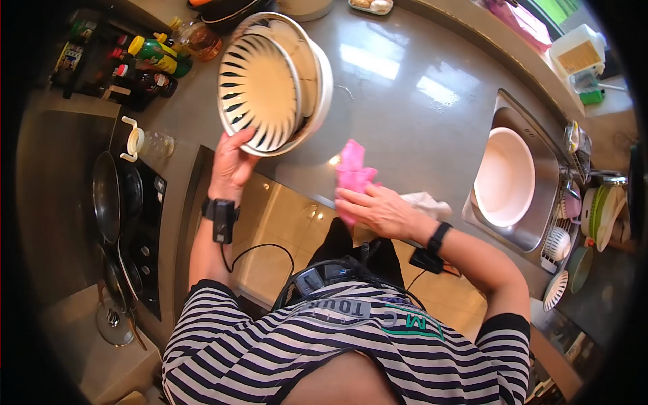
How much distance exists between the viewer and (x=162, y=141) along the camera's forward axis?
1.381 ft

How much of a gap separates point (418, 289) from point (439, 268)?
1.179 metres

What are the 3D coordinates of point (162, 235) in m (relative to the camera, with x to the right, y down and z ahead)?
(-0.556, 0.137, 0.514)

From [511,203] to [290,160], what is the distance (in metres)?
0.760

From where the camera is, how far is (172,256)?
0.516 metres

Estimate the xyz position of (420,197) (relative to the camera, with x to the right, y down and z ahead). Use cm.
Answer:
(18.9, 0.7, 40.1)

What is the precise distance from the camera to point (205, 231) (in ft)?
0.972

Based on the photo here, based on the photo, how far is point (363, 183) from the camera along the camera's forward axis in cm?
40.3

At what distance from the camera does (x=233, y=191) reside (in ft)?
1.054

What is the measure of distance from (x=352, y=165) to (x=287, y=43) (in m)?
0.267

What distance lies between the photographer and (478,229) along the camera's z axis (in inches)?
16.89

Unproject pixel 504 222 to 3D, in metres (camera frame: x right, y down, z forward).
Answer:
(0.568, 0.093, 0.488)

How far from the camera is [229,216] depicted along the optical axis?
11.19 inches

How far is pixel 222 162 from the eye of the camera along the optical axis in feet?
0.968

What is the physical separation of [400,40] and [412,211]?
0.647 meters

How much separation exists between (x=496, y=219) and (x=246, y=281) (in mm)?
1549

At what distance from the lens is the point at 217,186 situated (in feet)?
1.002
